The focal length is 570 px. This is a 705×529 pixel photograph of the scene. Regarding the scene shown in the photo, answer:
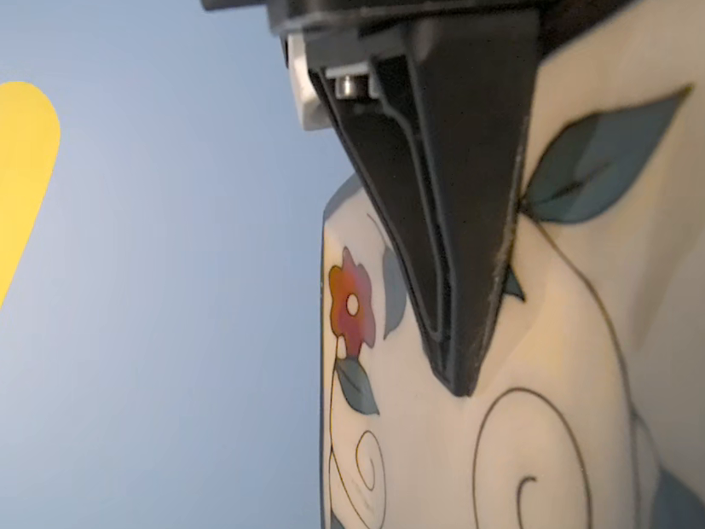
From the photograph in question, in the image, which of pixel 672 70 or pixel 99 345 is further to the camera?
pixel 99 345

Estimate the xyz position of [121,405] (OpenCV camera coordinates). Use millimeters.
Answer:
(-182, 106, 447)

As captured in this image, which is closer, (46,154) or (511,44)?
(511,44)

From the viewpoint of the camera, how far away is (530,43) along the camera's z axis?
0.089 metres

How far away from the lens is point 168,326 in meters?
0.466

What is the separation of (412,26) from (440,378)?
75 millimetres

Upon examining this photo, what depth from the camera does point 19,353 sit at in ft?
1.423

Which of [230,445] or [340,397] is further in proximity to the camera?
[230,445]

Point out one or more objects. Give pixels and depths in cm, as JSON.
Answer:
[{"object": "blue wall", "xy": [130, 291], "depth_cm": 46.3}]

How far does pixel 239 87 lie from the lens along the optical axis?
0.515m

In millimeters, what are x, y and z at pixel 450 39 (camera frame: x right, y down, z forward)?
(14, -30, 86)

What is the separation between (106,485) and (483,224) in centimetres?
43.1

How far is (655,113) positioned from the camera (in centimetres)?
7.5

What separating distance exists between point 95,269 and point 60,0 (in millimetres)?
205

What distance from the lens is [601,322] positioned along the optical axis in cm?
8.5

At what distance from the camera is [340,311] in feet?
0.699

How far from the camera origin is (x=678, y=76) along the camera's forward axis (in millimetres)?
72
